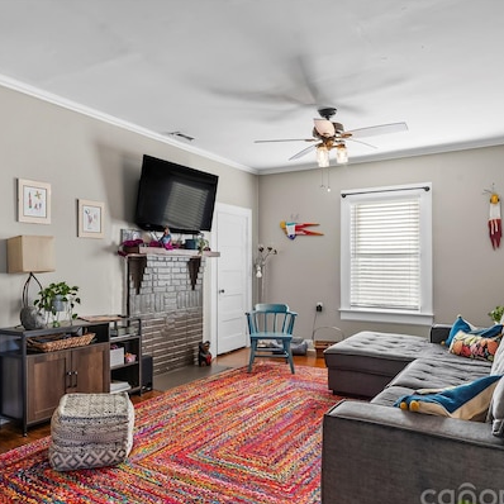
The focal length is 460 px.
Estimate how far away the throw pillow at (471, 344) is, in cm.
362.1
